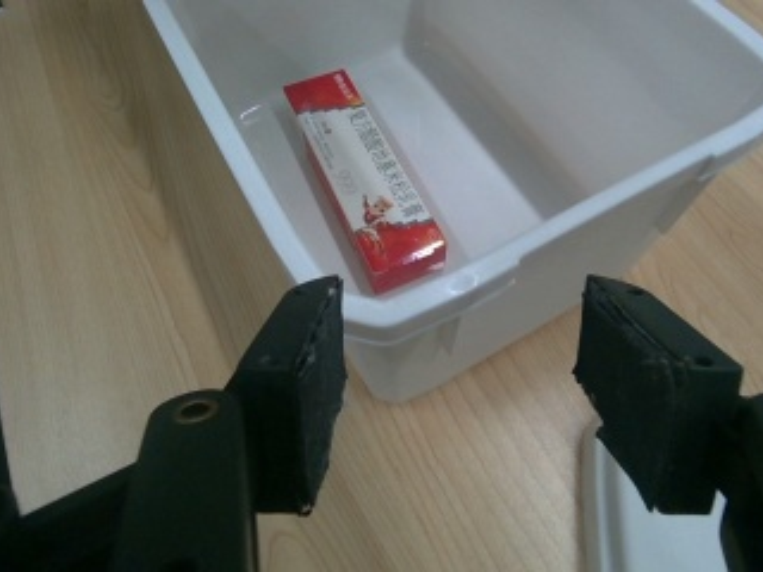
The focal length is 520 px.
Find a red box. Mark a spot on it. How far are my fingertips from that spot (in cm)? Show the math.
Where the fingertips would meet: at (459, 325), depth: about 11.2 cm
Red box: at (363, 179), depth: about 27.7 cm
Ahead = object depth - fingertip depth = 27.7 - 11.2 = 16.5 cm
Right of the fingertips: about -3.8 cm
Down from the fingertips: about -6.6 cm
Straight-line distance = sqrt(ahead^2 + right^2 + down^2) = sqrt(16.5^2 + (-3.8)^2 + (-6.6)^2) = 18.2 cm
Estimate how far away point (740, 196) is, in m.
0.307
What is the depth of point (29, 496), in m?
0.232
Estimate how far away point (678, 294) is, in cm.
27.7
